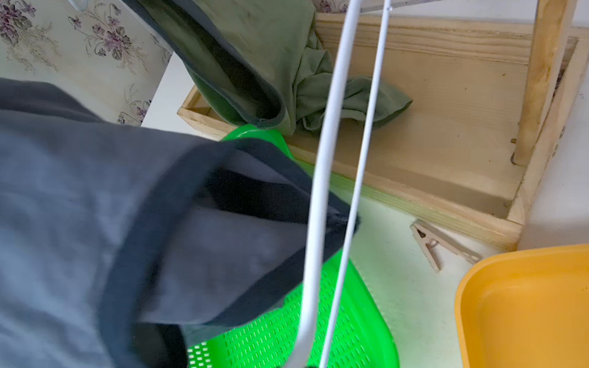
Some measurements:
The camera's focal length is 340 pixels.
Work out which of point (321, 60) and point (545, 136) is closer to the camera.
point (545, 136)
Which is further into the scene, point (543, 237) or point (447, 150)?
point (447, 150)
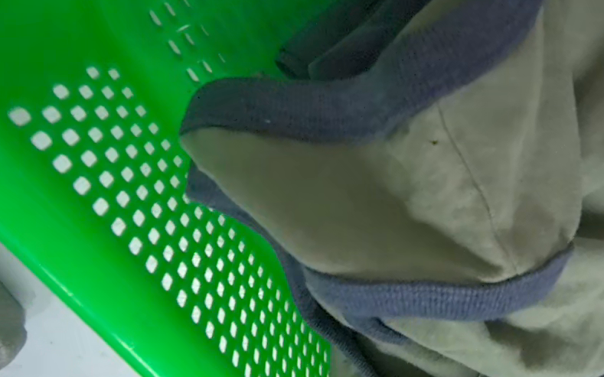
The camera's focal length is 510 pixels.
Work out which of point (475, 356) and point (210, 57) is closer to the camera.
point (475, 356)
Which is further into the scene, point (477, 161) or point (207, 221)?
point (207, 221)
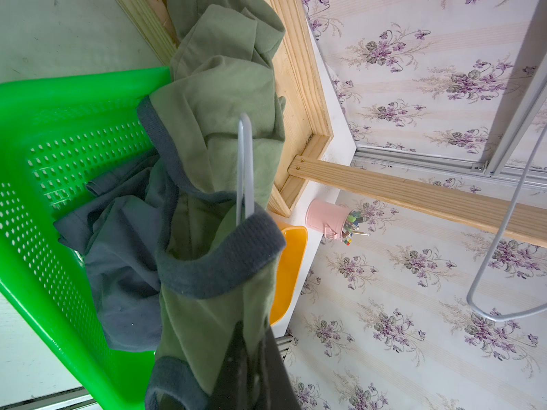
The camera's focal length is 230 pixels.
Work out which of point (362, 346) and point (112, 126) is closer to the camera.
point (112, 126)
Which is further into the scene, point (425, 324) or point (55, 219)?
point (425, 324)
